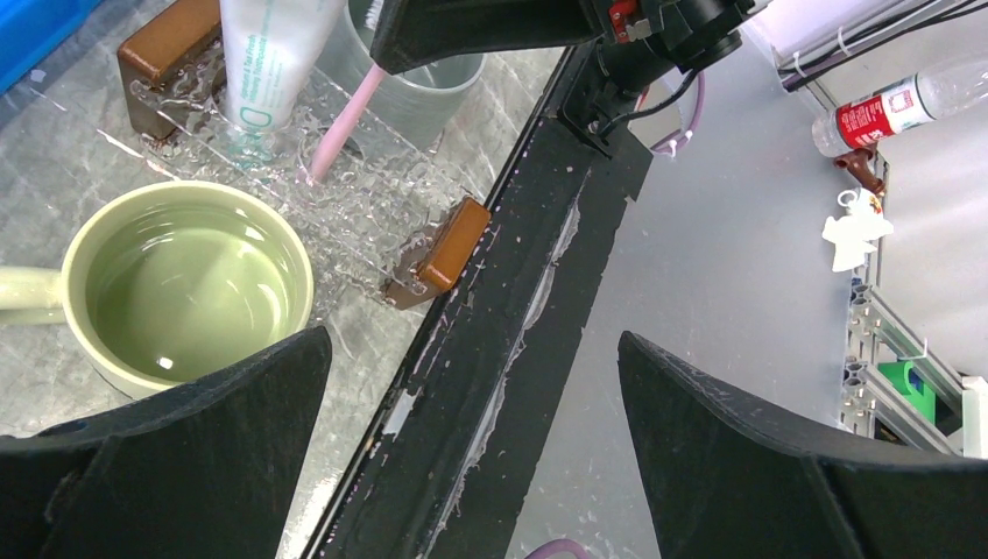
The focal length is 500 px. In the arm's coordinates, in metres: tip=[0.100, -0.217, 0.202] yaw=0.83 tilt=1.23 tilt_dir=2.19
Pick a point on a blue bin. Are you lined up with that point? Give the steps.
Blue bin: at (39, 22)
Where the gripper would land if it went straight down: (325, 387)
Error right in the image: about -0.162 m
Error up in the image: about 0.162 m
Image right, in the arm's axes = (cos(yaw), sin(yaw)) = (cos(0.83), sin(0.83)) = (0.675, 0.738)
Image up, in the arm's axes = (-sin(yaw), cos(yaw)) = (-0.738, 0.675)
Move = error right * image right + error up * image up = -0.162 * (0.675, 0.738) + 0.162 * (-0.738, 0.675) = (-0.229, -0.010) m
New position = tip + move = (0.100, -0.217) + (-0.229, -0.010) = (-0.129, -0.227) m
Distance to move = sqrt((-0.229)^2 + (-0.010)^2) = 0.229 m
Lined up (within 0.02 m)? 0.229 >= 0.02, so no
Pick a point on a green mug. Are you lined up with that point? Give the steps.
Green mug: at (180, 290)
Where the gripper would land if it went straight down: (325, 387)
Error right in the image: about -0.085 m
Error up in the image: about 0.047 m
Image right, in the arm's axes = (cos(yaw), sin(yaw)) = (cos(0.83), sin(0.83)) = (0.675, 0.738)
Image up, in the arm's axes = (-sin(yaw), cos(yaw)) = (-0.738, 0.675)
Move = error right * image right + error up * image up = -0.085 * (0.675, 0.738) + 0.047 * (-0.738, 0.675) = (-0.092, -0.031) m
New position = tip + move = (0.100, -0.217) + (-0.092, -0.031) = (0.008, -0.248) m
Distance to move = sqrt((-0.092)^2 + (-0.031)^2) = 0.097 m
Lined up (within 0.02 m)? 0.097 >= 0.02, so no
